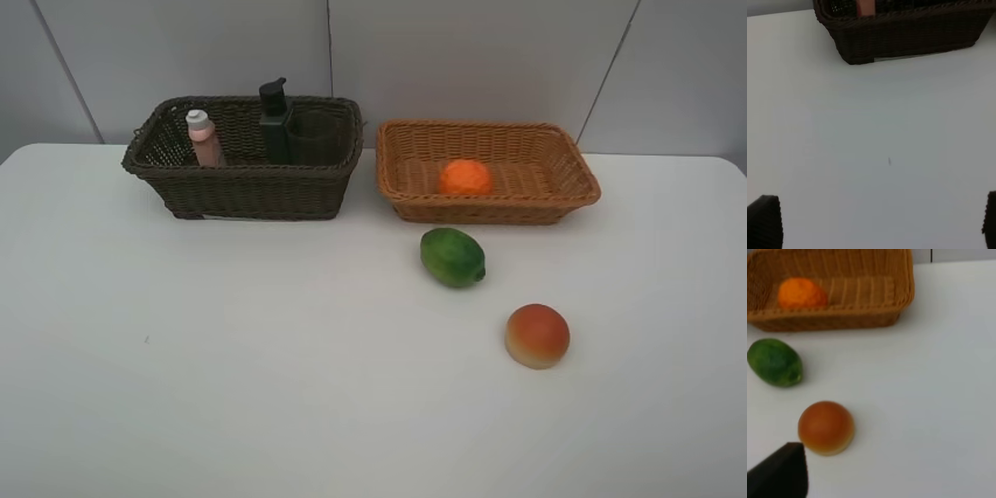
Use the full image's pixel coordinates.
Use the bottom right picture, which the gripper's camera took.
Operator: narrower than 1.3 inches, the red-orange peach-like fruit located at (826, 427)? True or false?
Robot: false
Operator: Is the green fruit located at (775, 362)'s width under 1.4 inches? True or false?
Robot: false
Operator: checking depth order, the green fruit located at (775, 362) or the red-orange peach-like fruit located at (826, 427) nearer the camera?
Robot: The red-orange peach-like fruit is closest.
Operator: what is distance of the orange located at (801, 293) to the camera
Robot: It's roughly 18.6 inches from the lens.
